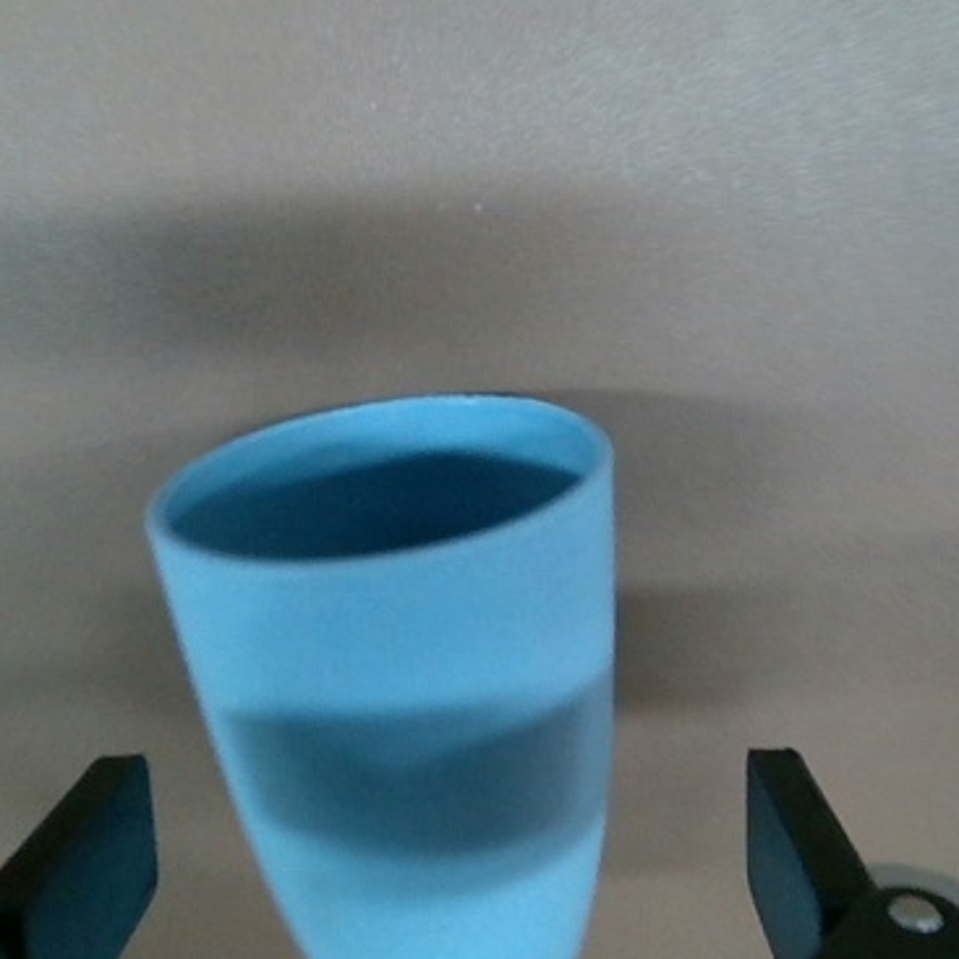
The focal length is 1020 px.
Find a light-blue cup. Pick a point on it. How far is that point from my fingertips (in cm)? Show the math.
Where the fingertips would meet: at (451, 774), depth ≈ 16.4 cm
Light-blue cup: at (388, 570), depth ≈ 14.5 cm
Forward = object depth - fingertip depth = 14.5 - 16.4 = -1.9 cm
Right of the fingertips ≈ -0.8 cm
Down from the fingertips ≈ -3.6 cm
Distance = √(forward² + right² + down²) = √((-1.9)² + (-0.8)² + (-3.6)²) = 4.1 cm
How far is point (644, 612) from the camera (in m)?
0.209
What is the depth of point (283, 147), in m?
0.190
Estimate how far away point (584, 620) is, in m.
0.166
